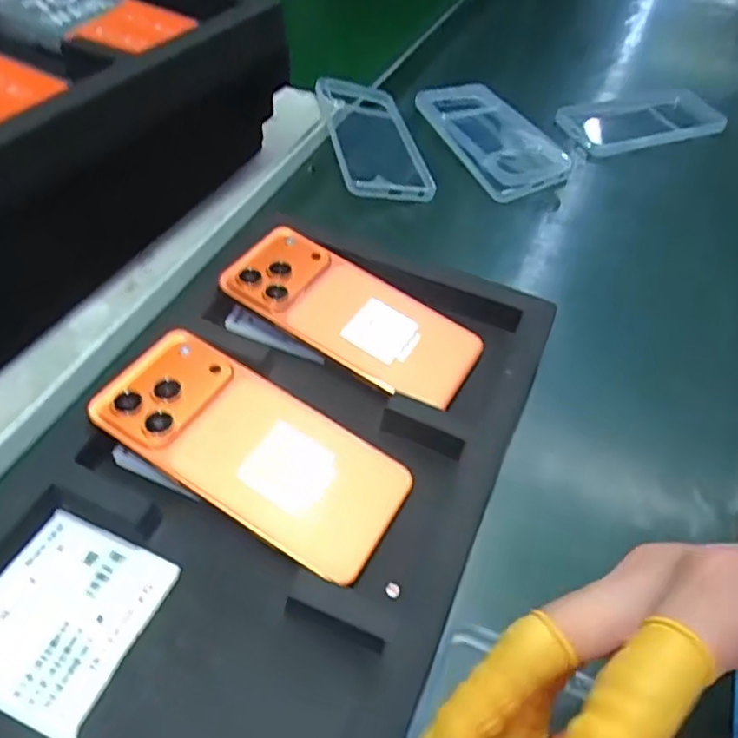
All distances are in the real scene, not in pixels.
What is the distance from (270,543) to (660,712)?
19.7cm

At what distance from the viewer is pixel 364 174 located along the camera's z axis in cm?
53.6

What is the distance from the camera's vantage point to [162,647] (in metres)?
0.29

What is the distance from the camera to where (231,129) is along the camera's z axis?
19.78 inches

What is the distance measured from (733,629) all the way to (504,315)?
275 millimetres

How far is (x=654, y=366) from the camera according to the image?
663mm

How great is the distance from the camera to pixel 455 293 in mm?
436

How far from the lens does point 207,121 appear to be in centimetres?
49.3

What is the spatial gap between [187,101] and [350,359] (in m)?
0.25

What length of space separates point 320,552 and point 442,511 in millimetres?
68

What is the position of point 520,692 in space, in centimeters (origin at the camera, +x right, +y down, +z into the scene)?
(4.6, 9.7, 19.3)

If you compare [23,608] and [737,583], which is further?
[23,608]

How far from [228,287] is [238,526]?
0.15 m

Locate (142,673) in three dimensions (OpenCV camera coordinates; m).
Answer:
(-0.100, 0.134, 0.283)

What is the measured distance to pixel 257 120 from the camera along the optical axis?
0.52 m

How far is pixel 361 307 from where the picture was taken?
41.6 centimetres

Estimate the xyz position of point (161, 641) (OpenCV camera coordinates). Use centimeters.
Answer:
(-9.5, 12.5, 29.4)

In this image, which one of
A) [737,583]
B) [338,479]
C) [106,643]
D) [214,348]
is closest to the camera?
[737,583]

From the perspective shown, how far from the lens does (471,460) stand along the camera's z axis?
34.7cm

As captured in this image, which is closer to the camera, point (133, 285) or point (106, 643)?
point (106, 643)

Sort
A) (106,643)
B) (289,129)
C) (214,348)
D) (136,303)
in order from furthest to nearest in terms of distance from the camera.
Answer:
(289,129)
(136,303)
(214,348)
(106,643)

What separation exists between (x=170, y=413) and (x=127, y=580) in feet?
0.28

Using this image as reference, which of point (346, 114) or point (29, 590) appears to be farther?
point (346, 114)
